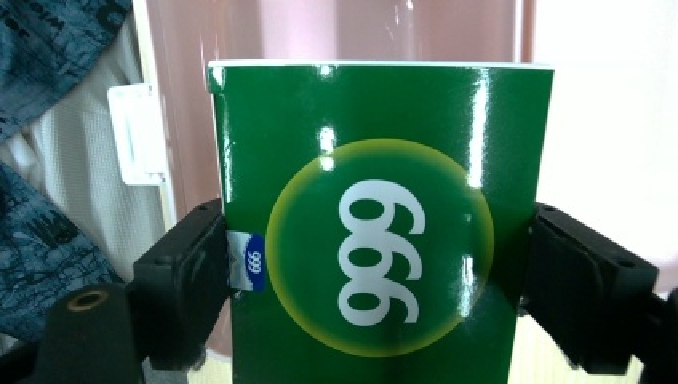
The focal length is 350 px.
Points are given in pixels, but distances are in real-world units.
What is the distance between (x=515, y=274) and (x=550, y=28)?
0.274 metres

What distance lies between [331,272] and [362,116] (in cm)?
3.7

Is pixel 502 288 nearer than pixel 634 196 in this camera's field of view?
Yes

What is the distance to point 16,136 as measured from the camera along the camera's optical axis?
281 millimetres

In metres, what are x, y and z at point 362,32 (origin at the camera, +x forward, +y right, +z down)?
(0.267, 0.018, -0.123)

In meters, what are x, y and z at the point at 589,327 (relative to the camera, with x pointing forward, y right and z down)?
(0.066, 0.048, 0.026)

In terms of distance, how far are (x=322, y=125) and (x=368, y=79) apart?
1.4 cm

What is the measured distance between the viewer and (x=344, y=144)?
0.248ft

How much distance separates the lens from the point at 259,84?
7.3 centimetres

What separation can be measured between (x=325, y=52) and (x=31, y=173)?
0.267m

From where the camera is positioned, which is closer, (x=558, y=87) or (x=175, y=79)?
(x=175, y=79)

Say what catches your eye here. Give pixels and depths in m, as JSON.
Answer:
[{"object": "flat rectangular box", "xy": [376, 232], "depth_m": 0.079}]

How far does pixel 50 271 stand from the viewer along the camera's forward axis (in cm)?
30.9

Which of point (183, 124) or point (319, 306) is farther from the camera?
point (183, 124)

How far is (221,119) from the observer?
7.6cm

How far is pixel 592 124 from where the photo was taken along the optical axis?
29.2 centimetres

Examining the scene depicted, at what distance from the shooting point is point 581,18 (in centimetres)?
27.5

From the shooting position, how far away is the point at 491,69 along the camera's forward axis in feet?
0.235
